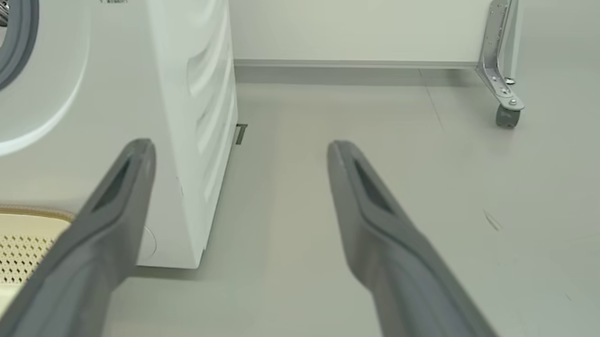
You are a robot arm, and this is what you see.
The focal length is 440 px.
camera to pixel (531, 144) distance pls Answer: 102.9cm
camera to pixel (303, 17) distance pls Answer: 109.7cm
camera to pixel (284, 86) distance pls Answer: 125.7cm
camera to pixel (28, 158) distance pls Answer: 53.8cm
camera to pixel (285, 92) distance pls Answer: 122.1cm
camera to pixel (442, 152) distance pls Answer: 100.2cm
